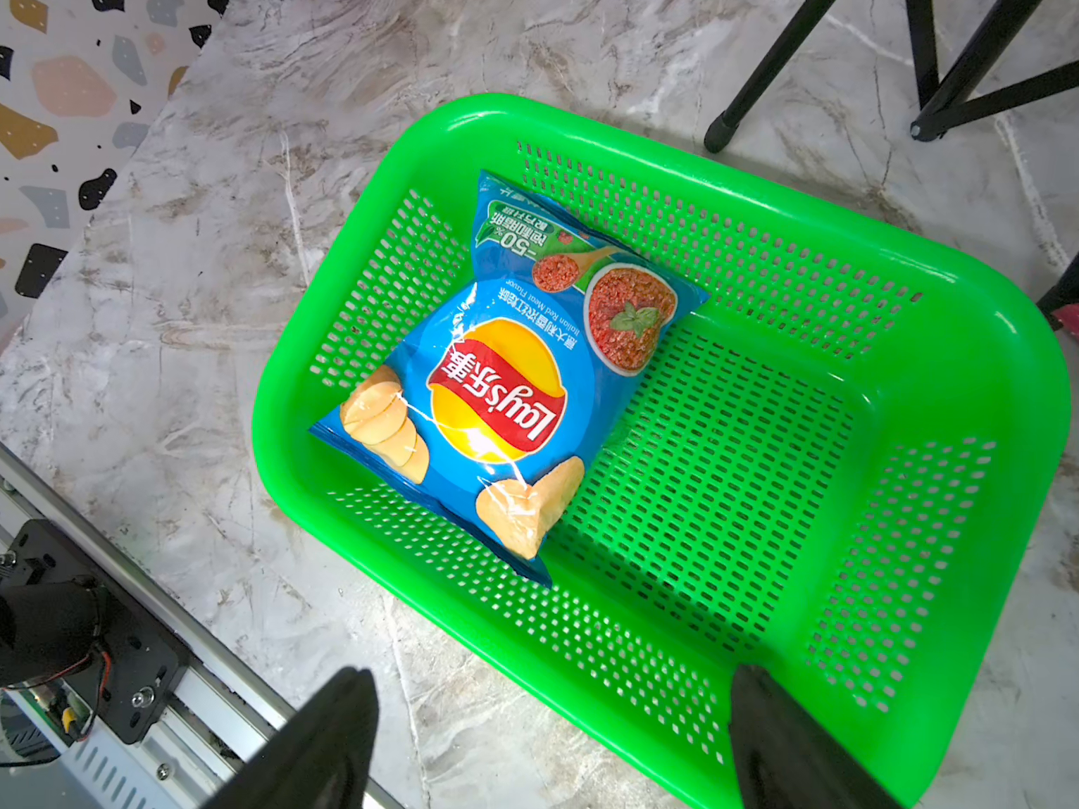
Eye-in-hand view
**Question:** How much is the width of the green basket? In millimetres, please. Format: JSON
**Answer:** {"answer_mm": 268}

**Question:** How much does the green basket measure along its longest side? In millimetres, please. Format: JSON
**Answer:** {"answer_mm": 376}

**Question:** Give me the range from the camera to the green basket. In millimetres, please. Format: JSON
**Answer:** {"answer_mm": 299}

